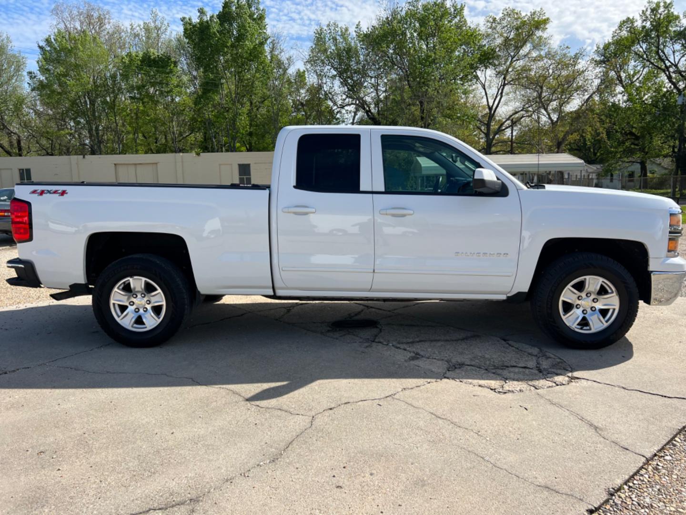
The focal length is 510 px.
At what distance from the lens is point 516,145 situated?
51.4 metres

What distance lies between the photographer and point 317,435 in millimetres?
3252

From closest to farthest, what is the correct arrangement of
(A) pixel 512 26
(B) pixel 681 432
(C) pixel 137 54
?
1. (B) pixel 681 432
2. (C) pixel 137 54
3. (A) pixel 512 26

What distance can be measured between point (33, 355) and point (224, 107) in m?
29.6

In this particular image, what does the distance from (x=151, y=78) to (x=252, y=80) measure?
6.50 m

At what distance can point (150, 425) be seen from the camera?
11.1 ft

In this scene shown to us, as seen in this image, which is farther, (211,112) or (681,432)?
(211,112)

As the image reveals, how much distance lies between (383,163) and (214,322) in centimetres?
275

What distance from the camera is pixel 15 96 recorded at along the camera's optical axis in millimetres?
35344

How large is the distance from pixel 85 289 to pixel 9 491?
2664 mm

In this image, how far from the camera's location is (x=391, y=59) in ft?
96.9

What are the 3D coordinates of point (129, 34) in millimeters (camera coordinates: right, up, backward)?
(-15572, 16266, -36969)

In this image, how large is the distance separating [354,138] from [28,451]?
3.59 meters

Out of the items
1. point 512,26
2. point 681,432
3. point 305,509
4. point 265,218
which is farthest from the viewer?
point 512,26

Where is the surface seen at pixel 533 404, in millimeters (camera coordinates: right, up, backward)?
(1392, -1075, -3711)

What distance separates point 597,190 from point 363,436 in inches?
130

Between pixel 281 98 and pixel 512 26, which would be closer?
pixel 281 98

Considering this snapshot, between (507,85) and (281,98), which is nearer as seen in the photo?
(281,98)

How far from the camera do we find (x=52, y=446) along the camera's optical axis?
314 centimetres

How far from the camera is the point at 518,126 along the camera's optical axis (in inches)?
1898

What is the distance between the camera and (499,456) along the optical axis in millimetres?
3018

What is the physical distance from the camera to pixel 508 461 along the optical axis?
2961mm

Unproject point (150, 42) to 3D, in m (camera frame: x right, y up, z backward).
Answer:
(-14.15, 15.80, -37.34)
